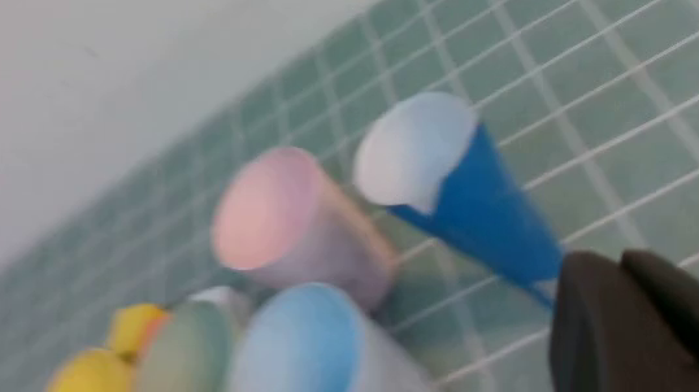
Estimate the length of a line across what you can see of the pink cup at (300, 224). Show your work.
Real size ≈ 10.8 cm
Opposite edges: (227, 191), (394, 268)
Size in the image = √((394 − 227)² + (268 − 191)²) = 184 px
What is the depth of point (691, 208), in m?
0.358
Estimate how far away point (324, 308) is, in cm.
37.9
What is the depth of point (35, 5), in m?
0.604
